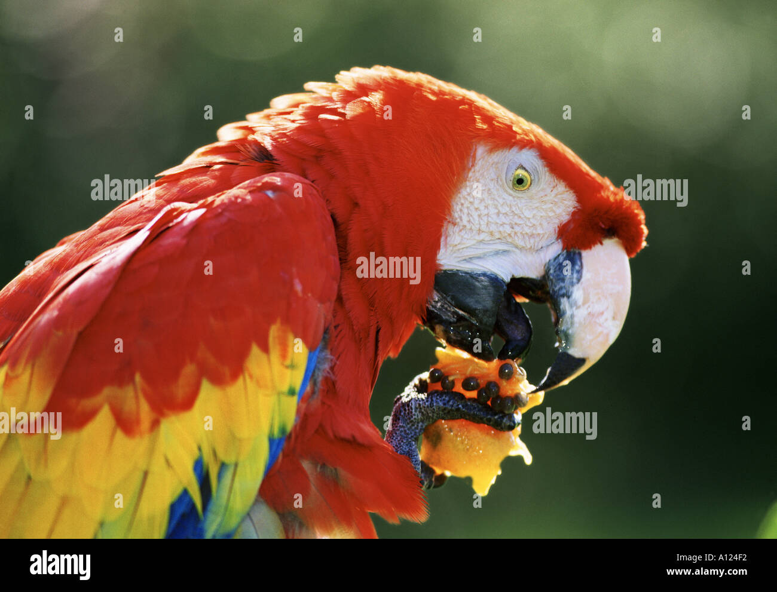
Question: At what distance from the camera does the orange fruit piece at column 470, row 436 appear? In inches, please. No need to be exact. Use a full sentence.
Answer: The range from the camera to the orange fruit piece at column 470, row 436 is 20 inches.

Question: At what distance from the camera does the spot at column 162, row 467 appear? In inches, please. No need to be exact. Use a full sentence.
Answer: The range from the camera to the spot at column 162, row 467 is 16 inches.

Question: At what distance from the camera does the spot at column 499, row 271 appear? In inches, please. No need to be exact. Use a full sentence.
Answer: The range from the camera to the spot at column 499, row 271 is 19 inches.

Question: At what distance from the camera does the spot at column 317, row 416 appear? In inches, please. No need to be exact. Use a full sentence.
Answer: The range from the camera to the spot at column 317, row 416 is 17 inches.

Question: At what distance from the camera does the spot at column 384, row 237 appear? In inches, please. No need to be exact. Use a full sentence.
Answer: The range from the camera to the spot at column 384, row 237 is 18 inches.

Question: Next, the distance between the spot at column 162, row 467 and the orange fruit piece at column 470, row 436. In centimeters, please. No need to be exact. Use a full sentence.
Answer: The distance separating the spot at column 162, row 467 and the orange fruit piece at column 470, row 436 is roughly 15 centimeters.

